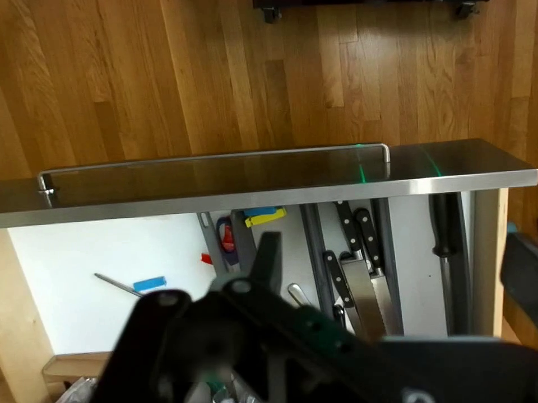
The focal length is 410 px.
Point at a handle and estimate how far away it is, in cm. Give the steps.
Position in the image: (328, 256)
Endpoints: (326, 250), (352, 307)
Span in pixels = sqrt((352 - 326)^2 + (307 - 250)^2) = 63 px
Real span: about 10.6 cm
Distance = focal length * real span / span in pixels = 410 * 10.6 / 63 = 69.0 cm
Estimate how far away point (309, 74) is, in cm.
125.2
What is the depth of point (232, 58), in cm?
124.9
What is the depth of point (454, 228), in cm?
60.8
